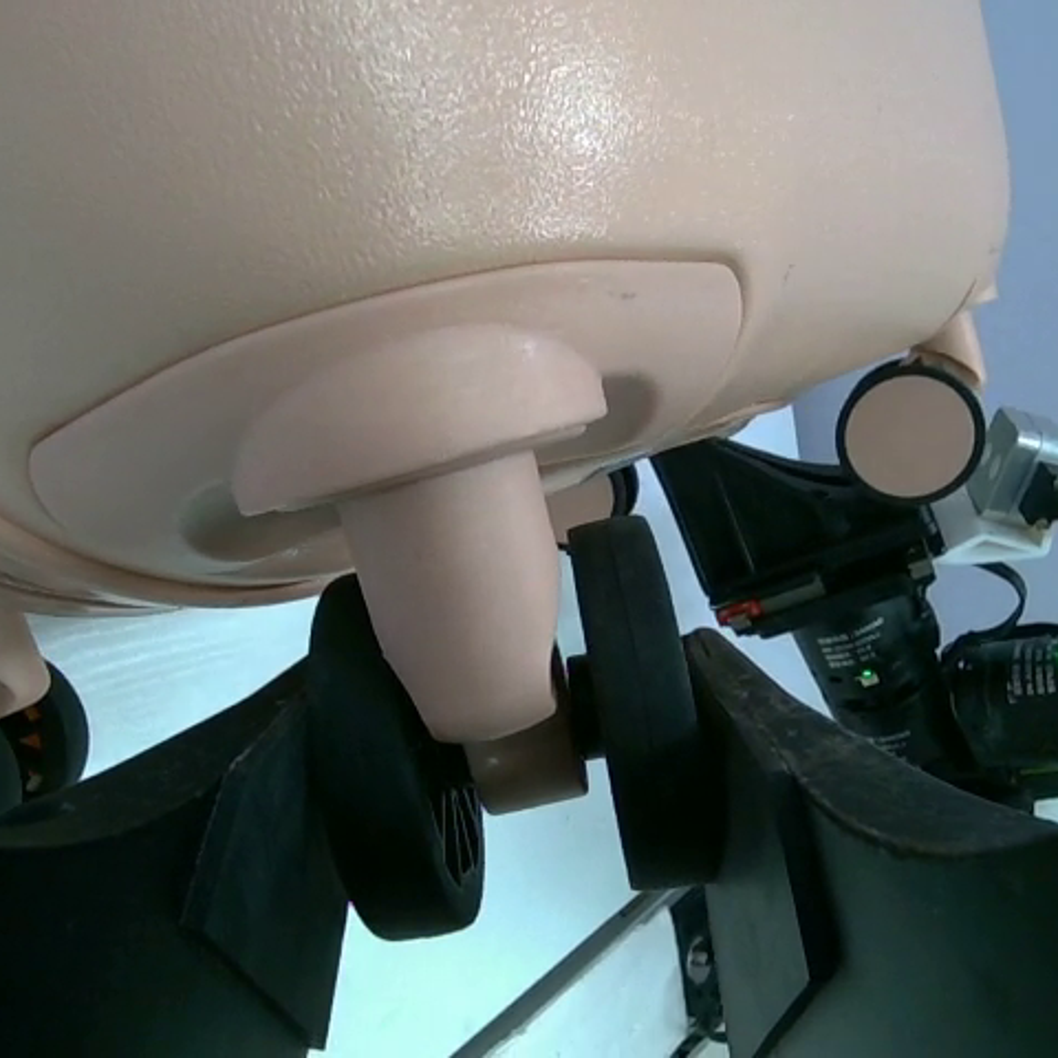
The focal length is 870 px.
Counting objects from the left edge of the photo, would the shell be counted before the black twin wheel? yes
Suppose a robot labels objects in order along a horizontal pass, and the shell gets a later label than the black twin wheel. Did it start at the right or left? right
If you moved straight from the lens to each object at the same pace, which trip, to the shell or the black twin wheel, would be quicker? the shell
